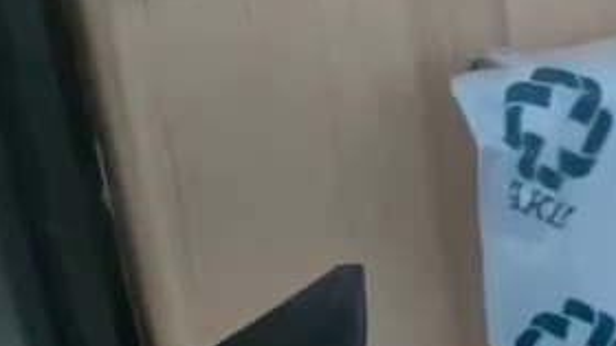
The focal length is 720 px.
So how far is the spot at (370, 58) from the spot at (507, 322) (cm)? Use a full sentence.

The straight-line distance between the spot at (370, 58) and the spot at (507, 322) is 7.5 centimeters.

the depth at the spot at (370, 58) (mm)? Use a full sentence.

The spot at (370, 58) has a depth from the camera of 178 millimeters.

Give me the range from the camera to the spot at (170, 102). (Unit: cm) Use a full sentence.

In camera coordinates, the spot at (170, 102) has a depth of 17.9 centimeters.

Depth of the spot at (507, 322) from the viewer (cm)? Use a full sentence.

The range from the camera to the spot at (507, 322) is 13.8 centimeters.

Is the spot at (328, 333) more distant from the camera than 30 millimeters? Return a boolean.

True

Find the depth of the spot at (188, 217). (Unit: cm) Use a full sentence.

The camera is separated from the spot at (188, 217) by 18.2 centimeters.

